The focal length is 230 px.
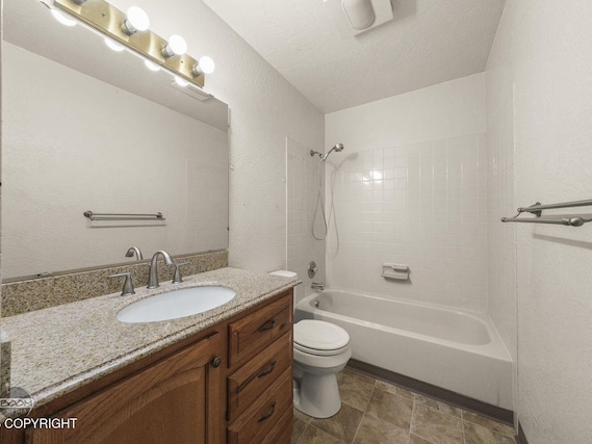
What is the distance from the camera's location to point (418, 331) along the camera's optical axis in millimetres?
2042

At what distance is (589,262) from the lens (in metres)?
0.68

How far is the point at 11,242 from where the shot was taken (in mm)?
718

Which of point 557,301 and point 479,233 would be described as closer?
point 557,301

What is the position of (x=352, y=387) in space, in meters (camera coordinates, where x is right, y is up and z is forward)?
(0.39, -1.15, 1.62)

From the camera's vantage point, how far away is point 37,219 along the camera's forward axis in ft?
2.50

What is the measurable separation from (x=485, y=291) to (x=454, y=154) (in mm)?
1155

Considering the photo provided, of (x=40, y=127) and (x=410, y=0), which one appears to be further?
(x=410, y=0)

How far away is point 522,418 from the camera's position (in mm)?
1168

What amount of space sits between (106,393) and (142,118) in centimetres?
104

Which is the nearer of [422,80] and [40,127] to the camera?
[40,127]

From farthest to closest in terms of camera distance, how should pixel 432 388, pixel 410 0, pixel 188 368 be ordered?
pixel 432 388, pixel 410 0, pixel 188 368

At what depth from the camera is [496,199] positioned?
1.60 meters

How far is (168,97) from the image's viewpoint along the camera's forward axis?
115 cm

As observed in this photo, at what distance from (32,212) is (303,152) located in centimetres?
181

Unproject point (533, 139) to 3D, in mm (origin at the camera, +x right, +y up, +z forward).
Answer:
(1043, 361, 1026)

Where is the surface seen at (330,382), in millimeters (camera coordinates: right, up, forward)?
(211, -983, 1425)

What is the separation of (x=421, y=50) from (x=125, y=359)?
88.8 inches

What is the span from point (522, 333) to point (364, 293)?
1268 mm

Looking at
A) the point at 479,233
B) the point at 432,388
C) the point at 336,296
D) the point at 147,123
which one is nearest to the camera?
the point at 147,123

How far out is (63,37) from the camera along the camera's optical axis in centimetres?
83

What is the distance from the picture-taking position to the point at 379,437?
1.25m

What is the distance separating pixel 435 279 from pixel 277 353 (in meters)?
1.67
